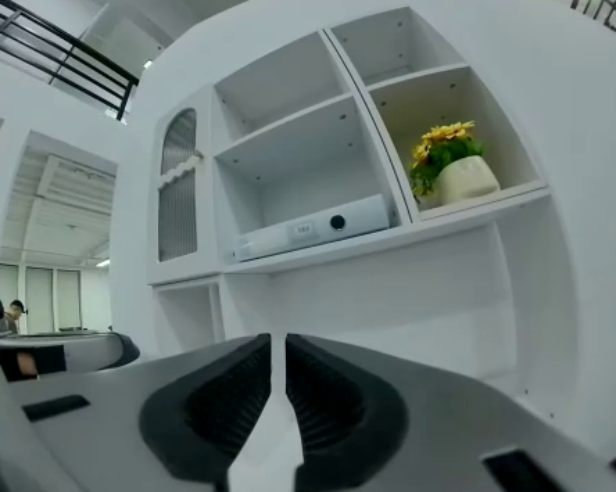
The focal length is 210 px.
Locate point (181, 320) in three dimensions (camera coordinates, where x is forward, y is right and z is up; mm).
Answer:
(590, -406, -250)

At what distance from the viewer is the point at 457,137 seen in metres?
0.337

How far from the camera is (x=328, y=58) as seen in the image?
1.879 feet

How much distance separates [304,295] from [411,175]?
0.448m

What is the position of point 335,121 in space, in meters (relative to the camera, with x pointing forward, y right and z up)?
(0.486, 0.075, 0.315)

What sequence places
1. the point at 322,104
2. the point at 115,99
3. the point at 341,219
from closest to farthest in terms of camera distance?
the point at 341,219
the point at 322,104
the point at 115,99

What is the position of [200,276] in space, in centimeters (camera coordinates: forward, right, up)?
(47.3, -26.2, -7.8)

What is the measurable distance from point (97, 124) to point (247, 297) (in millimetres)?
2143

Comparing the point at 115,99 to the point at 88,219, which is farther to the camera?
the point at 88,219

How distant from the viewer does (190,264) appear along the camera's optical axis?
18.68 inches

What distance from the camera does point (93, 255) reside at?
3295 mm

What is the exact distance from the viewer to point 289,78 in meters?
0.629

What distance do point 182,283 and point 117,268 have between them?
1081mm

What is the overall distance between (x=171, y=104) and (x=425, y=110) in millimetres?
1530

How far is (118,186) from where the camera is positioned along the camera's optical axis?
122.1 cm

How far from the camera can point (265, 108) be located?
2.447 feet

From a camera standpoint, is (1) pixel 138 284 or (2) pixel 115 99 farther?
(2) pixel 115 99

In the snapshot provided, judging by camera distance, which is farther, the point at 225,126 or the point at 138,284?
the point at 138,284

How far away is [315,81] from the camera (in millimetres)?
661

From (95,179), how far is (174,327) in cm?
225.2

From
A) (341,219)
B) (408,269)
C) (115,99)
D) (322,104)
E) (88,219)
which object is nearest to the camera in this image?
(341,219)

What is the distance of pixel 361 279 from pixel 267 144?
0.462m

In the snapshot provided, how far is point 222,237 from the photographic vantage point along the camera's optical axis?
48.8cm
